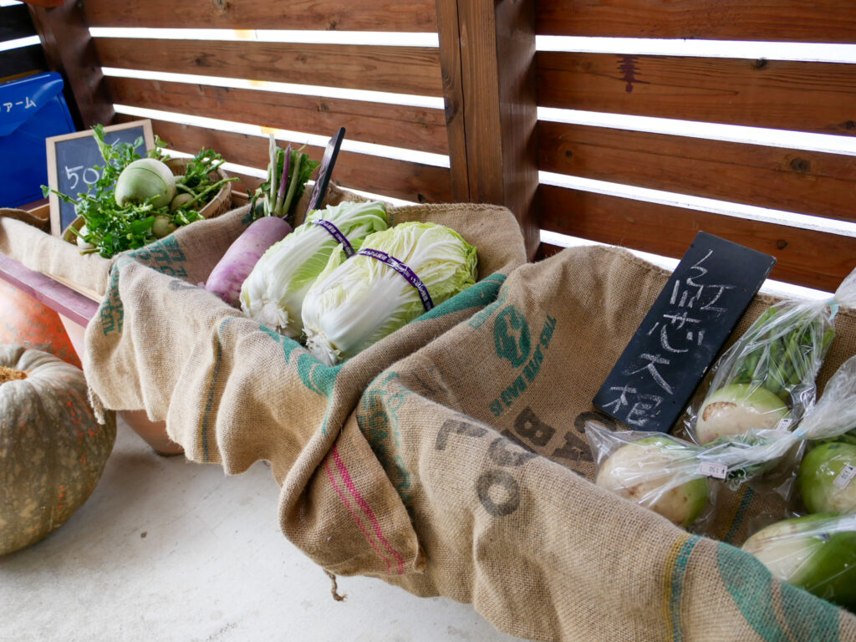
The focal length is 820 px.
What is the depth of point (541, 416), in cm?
112.3
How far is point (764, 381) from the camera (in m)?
1.042
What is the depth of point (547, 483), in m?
0.881
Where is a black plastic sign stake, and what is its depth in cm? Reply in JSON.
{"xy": [682, 333], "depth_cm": 111.6}
